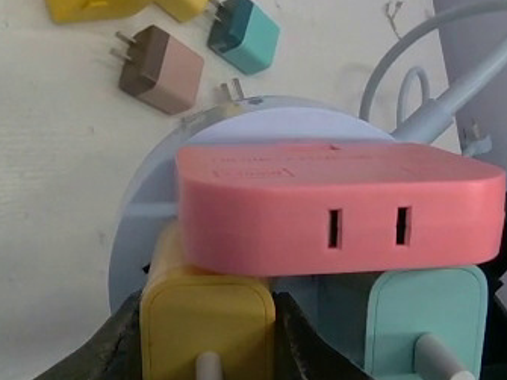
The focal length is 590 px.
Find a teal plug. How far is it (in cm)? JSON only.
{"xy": [244, 35], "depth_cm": 41.8}
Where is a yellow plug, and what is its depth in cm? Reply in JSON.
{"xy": [197, 311], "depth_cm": 11.8}
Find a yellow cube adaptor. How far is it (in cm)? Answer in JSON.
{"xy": [186, 0], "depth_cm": 39.1}
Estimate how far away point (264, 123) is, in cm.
16.1
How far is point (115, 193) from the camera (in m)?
0.363
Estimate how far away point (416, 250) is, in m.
0.105
